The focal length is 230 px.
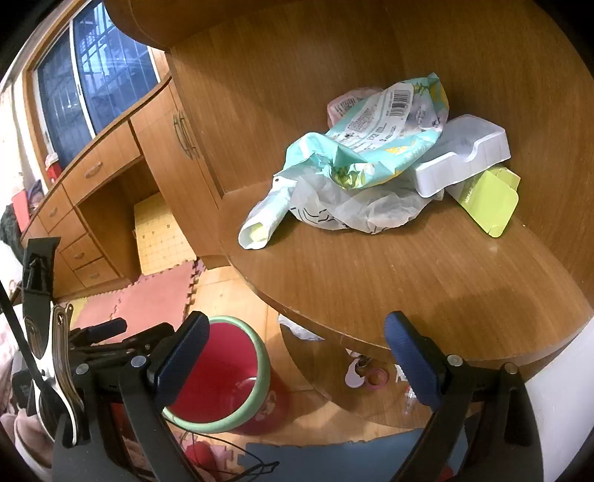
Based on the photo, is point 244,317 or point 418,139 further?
point 244,317

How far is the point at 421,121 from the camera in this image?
0.171m

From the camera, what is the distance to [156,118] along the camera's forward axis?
1.809ft

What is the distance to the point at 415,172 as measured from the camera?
166mm

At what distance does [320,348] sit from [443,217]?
1.264 ft

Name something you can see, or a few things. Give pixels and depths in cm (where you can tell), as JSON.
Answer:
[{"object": "yellow-green card box", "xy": [489, 204], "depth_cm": 15.0}, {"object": "clear plastic bag", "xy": [355, 211]}, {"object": "white plastic tray", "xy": [464, 160], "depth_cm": 14.8}, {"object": "round wooden shelf", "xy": [371, 282], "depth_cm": 16.0}, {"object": "white rolled wrapper", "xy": [265, 218], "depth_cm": 22.1}]

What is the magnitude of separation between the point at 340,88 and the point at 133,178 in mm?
1346

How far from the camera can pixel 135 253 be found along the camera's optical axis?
1.157m

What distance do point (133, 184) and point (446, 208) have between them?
151.9cm

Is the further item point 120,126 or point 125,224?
point 125,224

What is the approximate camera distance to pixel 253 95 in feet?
0.987

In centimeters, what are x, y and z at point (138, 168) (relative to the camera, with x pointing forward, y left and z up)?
(105.3, 95.3, 47.9)

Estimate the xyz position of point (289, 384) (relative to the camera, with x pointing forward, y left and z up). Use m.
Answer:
(0.520, 0.026, -0.355)

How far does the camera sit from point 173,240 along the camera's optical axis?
112.1 cm

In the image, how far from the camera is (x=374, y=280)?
6.35 inches

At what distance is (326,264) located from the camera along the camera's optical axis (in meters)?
0.186

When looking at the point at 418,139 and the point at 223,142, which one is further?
the point at 223,142

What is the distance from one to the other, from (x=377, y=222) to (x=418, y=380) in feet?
0.438
